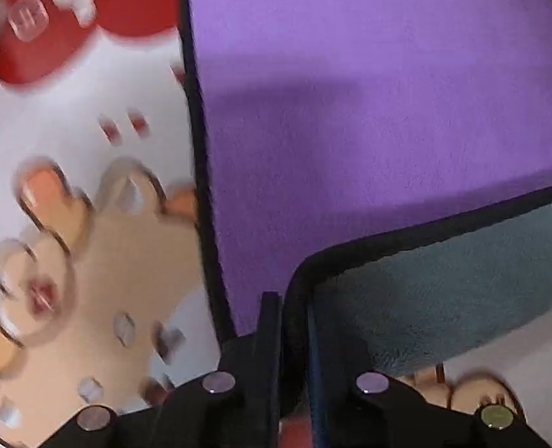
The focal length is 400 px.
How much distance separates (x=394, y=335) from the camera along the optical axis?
0.440 feet

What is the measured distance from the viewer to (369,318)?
13.5cm

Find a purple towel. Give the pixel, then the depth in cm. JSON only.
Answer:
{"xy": [373, 75], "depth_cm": 19.4}

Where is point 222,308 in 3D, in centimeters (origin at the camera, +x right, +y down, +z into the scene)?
(-2.2, 3.4, 16.0)

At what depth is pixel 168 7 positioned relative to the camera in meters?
0.202

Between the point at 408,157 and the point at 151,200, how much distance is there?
0.120m

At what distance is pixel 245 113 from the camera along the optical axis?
18.2 cm

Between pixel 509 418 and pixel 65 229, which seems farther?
pixel 65 229

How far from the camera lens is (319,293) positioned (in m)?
0.132

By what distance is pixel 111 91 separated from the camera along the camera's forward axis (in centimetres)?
18.5

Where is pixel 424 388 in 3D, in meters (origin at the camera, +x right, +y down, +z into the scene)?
(0.065, 0.073, 0.159)

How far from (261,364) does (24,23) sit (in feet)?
0.808

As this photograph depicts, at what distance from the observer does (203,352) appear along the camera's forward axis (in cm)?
15.7

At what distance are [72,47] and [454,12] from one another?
0.236 metres

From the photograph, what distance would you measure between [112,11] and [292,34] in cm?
10.9

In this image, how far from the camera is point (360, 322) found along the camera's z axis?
0.442ft

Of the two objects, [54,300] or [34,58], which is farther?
[34,58]
